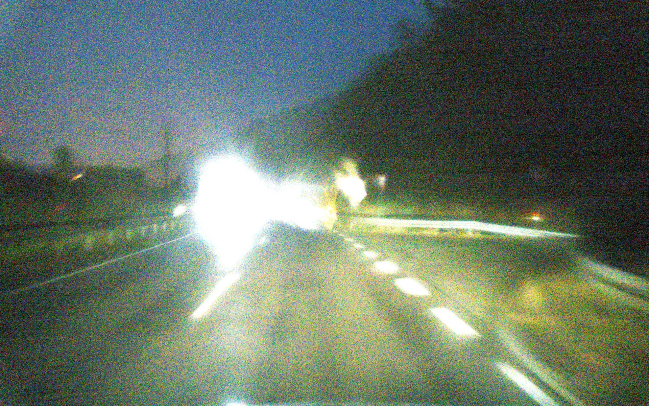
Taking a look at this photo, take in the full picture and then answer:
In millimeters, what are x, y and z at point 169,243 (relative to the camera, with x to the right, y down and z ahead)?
(-5786, 1503, 19721)

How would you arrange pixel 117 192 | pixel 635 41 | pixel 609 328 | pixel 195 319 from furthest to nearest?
pixel 117 192, pixel 635 41, pixel 195 319, pixel 609 328

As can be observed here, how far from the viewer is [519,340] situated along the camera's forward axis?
5.81 metres

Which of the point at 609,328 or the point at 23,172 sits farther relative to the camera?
the point at 23,172

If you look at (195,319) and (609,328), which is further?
(195,319)

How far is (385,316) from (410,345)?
4.63 feet

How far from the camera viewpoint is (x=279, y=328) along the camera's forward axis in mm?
6741

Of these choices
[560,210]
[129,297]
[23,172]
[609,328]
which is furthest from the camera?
[560,210]

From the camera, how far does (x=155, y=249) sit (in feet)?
58.7

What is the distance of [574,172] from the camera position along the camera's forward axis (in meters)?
25.3

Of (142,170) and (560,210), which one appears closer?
(142,170)

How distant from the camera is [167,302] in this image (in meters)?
8.30

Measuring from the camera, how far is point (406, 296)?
892 cm

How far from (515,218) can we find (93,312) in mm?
24342

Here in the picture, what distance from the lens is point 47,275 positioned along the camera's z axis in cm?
1171

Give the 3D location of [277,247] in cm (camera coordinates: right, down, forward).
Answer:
(-172, 149, 1807)

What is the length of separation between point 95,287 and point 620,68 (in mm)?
9553

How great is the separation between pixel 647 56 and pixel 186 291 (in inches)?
315

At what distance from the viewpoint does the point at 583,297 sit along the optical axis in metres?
8.01

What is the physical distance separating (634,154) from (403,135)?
46.1 ft

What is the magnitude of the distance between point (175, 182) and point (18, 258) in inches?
759

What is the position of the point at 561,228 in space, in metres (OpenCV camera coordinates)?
(10.89, 1.30, 25.63)

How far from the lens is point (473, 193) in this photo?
102 ft
